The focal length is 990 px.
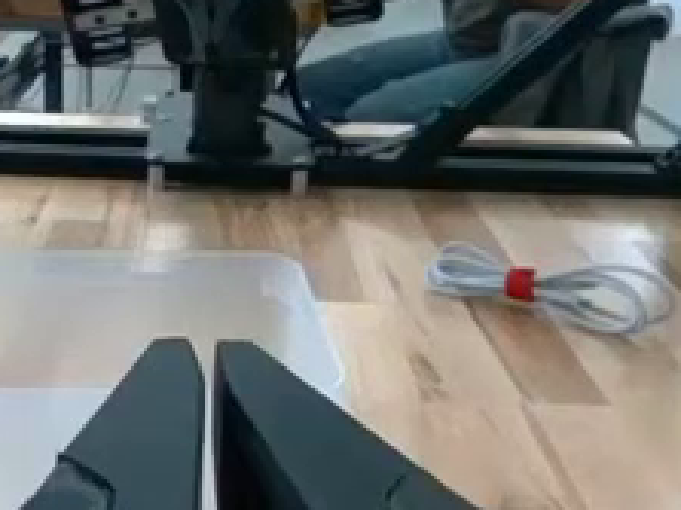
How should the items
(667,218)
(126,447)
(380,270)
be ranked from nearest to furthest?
(126,447) < (380,270) < (667,218)

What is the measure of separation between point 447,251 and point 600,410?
0.188 metres

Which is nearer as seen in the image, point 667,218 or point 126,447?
point 126,447

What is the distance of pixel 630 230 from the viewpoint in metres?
0.737

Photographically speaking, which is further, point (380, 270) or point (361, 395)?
point (380, 270)

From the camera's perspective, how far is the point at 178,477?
2.86 inches

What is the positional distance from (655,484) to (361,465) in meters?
0.399

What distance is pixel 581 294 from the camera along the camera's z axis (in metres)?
0.623

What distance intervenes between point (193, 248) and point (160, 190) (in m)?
0.113

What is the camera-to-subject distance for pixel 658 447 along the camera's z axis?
0.475 metres

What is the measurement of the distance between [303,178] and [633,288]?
0.803 feet

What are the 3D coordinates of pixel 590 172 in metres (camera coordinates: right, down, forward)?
(0.183, -0.063, 0.799)

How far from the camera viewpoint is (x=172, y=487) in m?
0.072

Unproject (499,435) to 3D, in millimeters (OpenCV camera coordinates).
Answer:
(68, 80, 469)

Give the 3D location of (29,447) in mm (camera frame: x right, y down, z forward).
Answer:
(-111, 69, 342)

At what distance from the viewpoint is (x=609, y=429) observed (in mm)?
487

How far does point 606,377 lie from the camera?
1.741 feet

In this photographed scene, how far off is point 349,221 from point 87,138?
237mm

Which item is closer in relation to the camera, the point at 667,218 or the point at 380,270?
the point at 380,270

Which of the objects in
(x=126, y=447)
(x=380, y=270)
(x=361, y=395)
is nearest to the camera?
(x=126, y=447)

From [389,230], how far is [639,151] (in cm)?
25.9

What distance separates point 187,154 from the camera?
0.740 metres

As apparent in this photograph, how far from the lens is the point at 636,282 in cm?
64.6
